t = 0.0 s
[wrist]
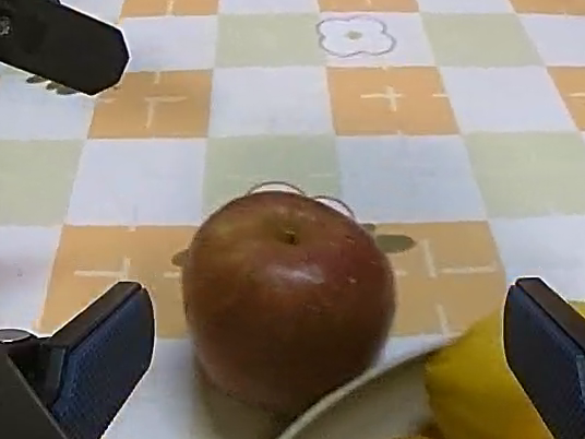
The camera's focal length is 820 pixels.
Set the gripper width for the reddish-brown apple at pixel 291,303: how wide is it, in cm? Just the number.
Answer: 6.0
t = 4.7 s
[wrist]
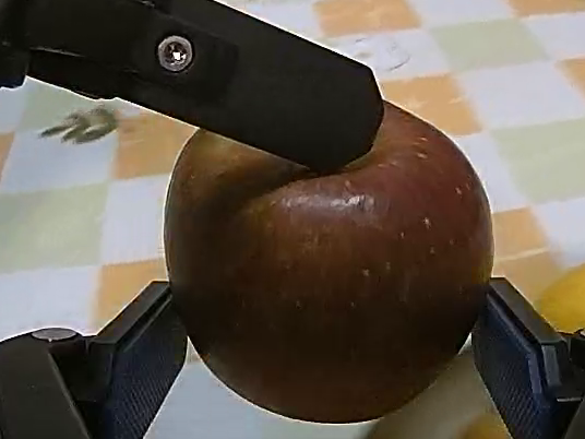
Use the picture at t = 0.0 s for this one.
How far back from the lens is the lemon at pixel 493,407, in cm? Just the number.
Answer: 19.0
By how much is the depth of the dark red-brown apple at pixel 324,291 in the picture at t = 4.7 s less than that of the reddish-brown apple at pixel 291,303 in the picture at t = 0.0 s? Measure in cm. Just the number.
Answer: 9.7
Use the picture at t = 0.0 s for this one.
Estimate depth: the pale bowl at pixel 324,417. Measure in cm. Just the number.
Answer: 21.0
